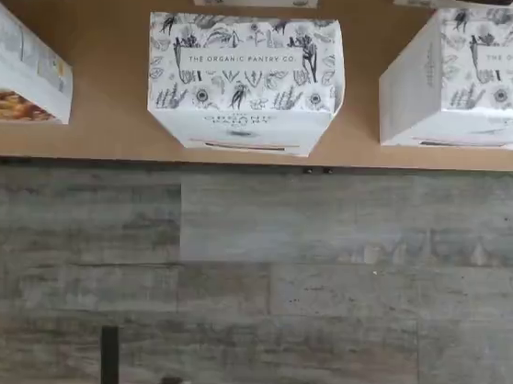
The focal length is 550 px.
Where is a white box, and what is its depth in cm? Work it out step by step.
Location: (245, 81)
Opposite edges: (148, 80), (344, 90)
Size in the image = sqrt((344 - 148)^2 + (90 - 80)^2) = 196 px
Physical size ≈ 12.3 cm
Depth = focal length * physical size / size in the image = 550 * 12.3 / 196 = 34.5 cm
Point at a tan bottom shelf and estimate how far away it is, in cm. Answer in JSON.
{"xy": [113, 53], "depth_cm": 54.7}
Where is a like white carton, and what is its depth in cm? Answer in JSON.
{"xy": [449, 76], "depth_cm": 34.3}
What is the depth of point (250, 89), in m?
0.346
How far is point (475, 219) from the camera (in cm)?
57.9
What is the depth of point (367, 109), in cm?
52.6
